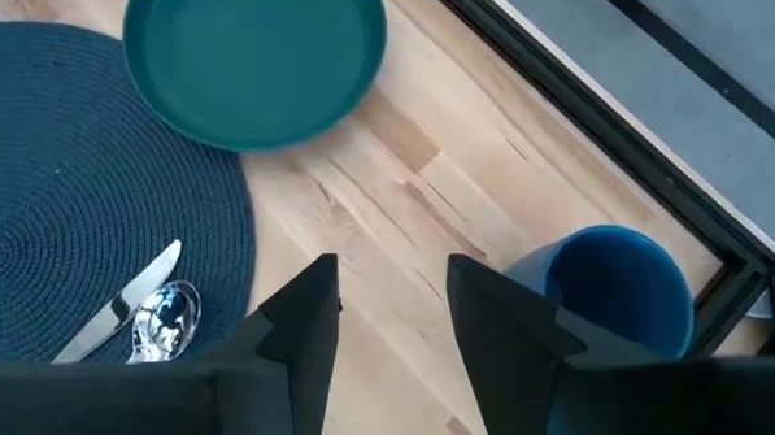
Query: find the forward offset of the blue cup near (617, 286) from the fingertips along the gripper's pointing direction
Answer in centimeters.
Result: Around 13.4 cm forward.
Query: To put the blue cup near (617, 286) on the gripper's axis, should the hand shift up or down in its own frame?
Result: Shift down.
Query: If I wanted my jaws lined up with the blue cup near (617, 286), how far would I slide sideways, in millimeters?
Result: 154 mm right, more or less.
